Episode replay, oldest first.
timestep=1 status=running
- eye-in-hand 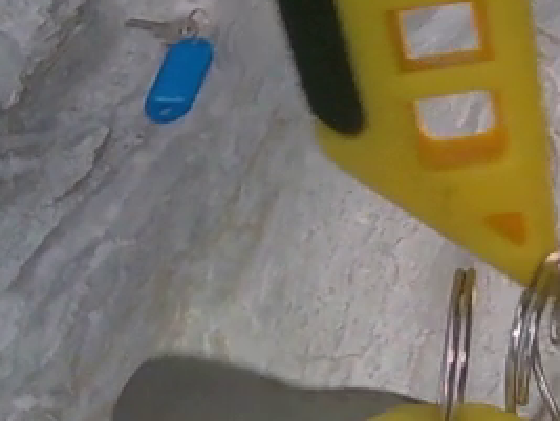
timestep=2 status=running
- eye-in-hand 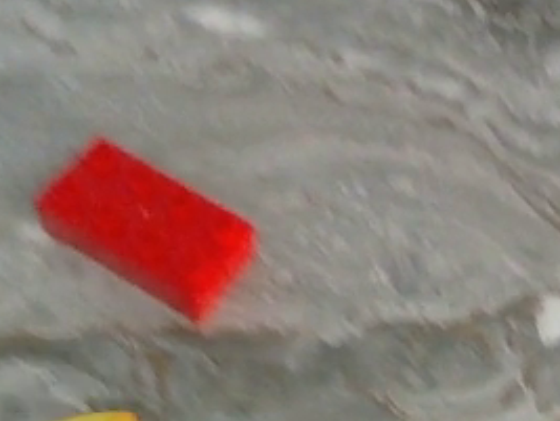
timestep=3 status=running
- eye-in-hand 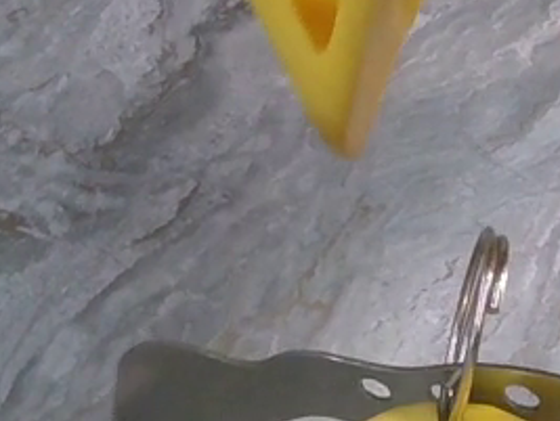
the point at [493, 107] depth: 14.9 in
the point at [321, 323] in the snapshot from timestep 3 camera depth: 12.4 in
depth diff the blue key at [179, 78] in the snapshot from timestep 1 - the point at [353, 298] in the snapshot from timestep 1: 3.5 in
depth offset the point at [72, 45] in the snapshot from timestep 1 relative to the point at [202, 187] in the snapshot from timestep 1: 3.1 in
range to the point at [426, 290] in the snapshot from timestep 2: 11.1 in
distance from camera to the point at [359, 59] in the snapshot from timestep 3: 3.2 in
